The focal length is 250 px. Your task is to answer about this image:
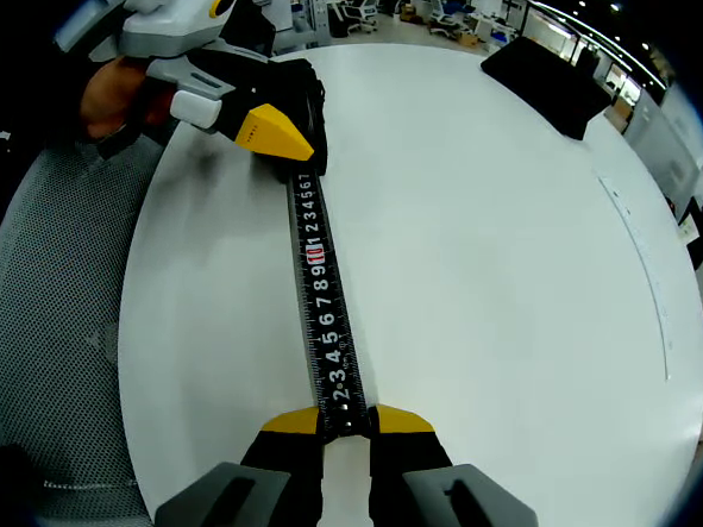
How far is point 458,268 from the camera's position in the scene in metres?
0.153

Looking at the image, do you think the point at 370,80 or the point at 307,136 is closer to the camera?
the point at 307,136

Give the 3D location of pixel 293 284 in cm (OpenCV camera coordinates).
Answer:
(-3.6, 1.3, 15.4)

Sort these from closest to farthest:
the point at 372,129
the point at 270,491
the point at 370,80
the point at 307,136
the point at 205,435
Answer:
1. the point at 270,491
2. the point at 205,435
3. the point at 307,136
4. the point at 372,129
5. the point at 370,80

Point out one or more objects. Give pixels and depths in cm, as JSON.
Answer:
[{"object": "tape measure", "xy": [315, 236], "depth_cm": 14.2}]

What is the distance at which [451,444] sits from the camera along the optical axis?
0.355 feet

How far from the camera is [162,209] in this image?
0.634ft

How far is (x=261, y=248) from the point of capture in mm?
167

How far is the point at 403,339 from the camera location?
13.6cm

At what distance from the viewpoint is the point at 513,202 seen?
0.174 metres

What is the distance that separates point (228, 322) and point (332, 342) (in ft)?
0.249

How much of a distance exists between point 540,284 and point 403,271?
0.105 meters

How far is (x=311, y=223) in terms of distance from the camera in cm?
14.6

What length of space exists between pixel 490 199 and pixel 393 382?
0.155m

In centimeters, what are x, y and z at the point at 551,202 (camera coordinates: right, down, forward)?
(18.4, -6.0, 17.4)

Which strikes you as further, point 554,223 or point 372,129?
point 372,129

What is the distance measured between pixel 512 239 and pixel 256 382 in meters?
0.199

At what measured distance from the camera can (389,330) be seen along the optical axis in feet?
0.457
